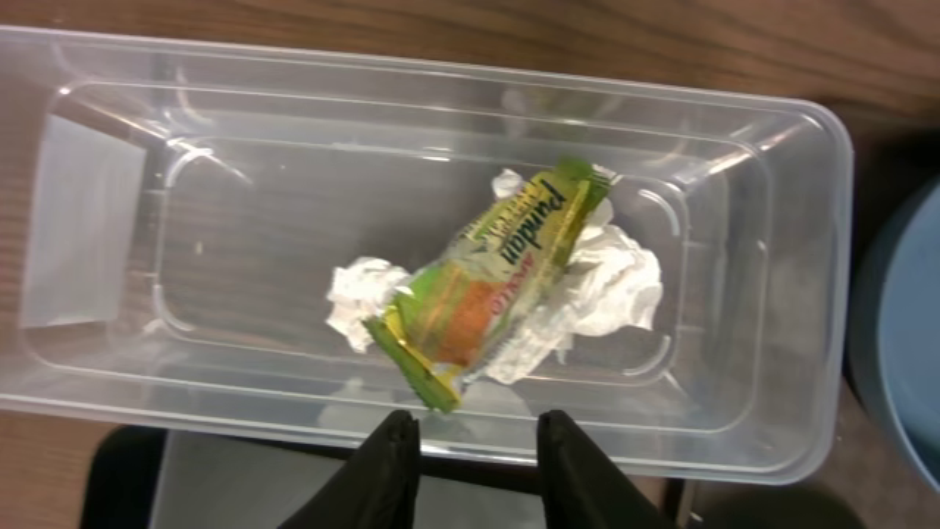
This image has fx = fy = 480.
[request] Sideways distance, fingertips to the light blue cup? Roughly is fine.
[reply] 186 mm to the right
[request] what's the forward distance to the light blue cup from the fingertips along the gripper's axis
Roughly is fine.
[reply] 94 mm
